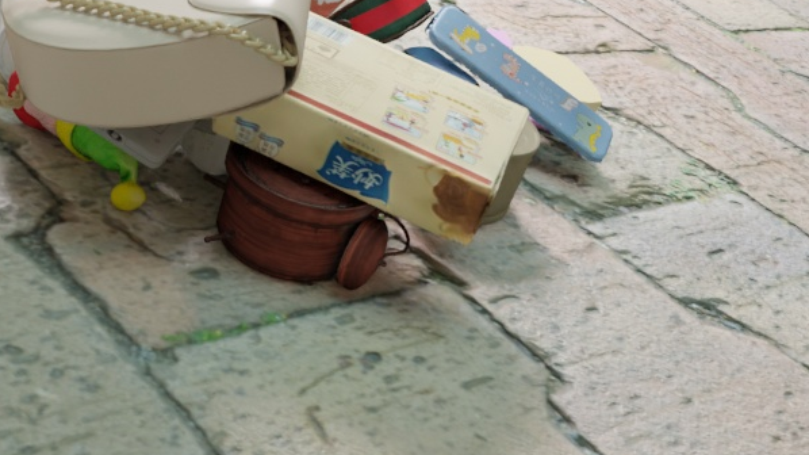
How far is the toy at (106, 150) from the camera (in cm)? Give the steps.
Edge pixels: (19, 120), (223, 146)
Actual span across the line of sight ≈ 15.7 cm
Apparent span = √((223 − 19)² + (146 − 120)²) = 206 px
Focal length ≈ 1240 px
Distance = focal length × actual span ÷ apparent span = 1240 × 15.7 ÷ 206 = 94.5 cm
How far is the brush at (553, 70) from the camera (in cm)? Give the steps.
Edge pixels: (494, 28), (601, 109)
Actual span across the line of sight ≈ 14.9 cm
Apparent span = √((601 − 494)² + (109 − 28)²) = 134 px
Distance = focal length × actual span ÷ apparent span = 1240 × 14.9 ÷ 134 = 137.9 cm
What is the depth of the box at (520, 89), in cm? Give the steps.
Edge pixels: (433, 17), (608, 149)
Actual span across the line of sight ≈ 21.4 cm
Apparent span = √((608 − 433)² + (149 − 17)²) = 219 px
Distance = focal length × actual span ÷ apparent span = 1240 × 21.4 ÷ 219 = 121.2 cm
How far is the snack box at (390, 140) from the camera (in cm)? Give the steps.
Edge pixels: (212, 120), (472, 236)
Actual span across the line of sight ≈ 21.5 cm
Apparent span = √((472 − 212)² + (236 − 120)²) = 285 px
Distance = focal length × actual span ÷ apparent span = 1240 × 21.5 ÷ 285 = 93.5 cm
